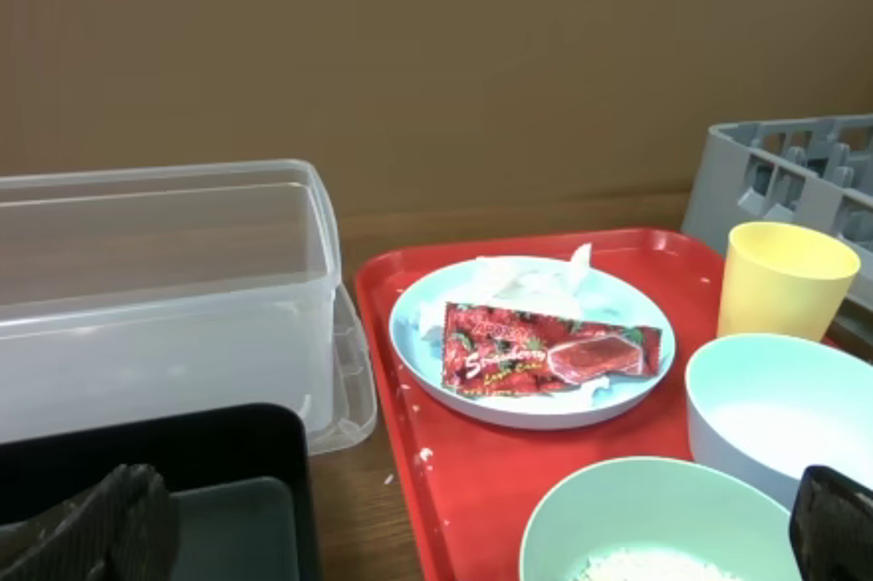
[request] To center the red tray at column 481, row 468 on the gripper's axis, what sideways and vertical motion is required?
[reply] Left by 0.1 in, down by 6.6 in.
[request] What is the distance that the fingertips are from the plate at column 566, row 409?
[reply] 11.0 in.
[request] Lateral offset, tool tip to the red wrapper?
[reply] Right by 0.7 in.
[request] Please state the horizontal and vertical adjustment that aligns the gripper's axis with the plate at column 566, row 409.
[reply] Right by 1.8 in, down by 6.3 in.
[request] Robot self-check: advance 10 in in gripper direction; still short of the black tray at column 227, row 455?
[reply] No.
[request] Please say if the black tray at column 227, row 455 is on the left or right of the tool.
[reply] Left.
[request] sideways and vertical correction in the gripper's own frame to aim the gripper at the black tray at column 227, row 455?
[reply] Left by 5.0 in, down by 5.7 in.
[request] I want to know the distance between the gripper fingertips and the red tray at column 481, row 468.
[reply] 9.8 in.
